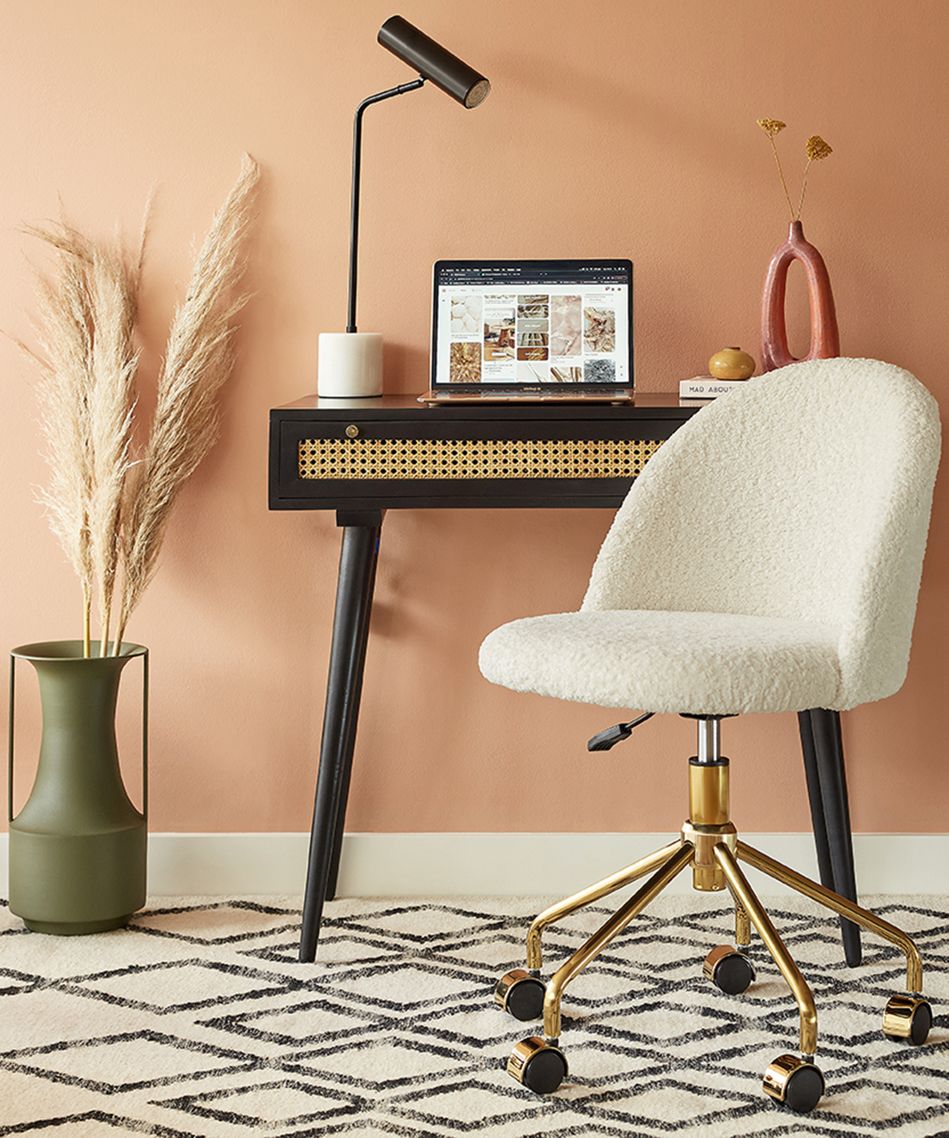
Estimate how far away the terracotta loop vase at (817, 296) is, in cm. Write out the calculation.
Edges: (794, 220), (806, 360)
Actual size ≈ 23.1 cm
Size in the image = sqrt((806 - 794)^2 + (360 - 220)^2) = 141 px
Focal length ≈ 1270 px
Distance = focal length * actual size / size in the image = 1270 * 23.1 / 141 = 208.1 cm
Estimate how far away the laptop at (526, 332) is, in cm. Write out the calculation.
Edges: (431, 331), (633, 331)
Actual size ≈ 33.8 cm
Size in the image = 633 - 431 = 202 px
Distance = focal length * actual size / size in the image = 1270 * 33.8 / 202 = 212.5 cm
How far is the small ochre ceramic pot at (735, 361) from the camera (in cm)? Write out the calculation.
Edges: (708, 363), (755, 363)
Actual size ≈ 7.6 cm
Size in the image = 755 - 708 = 47 px
Distance = focal length * actual size / size in the image = 1270 * 7.6 / 47 = 205.4 cm
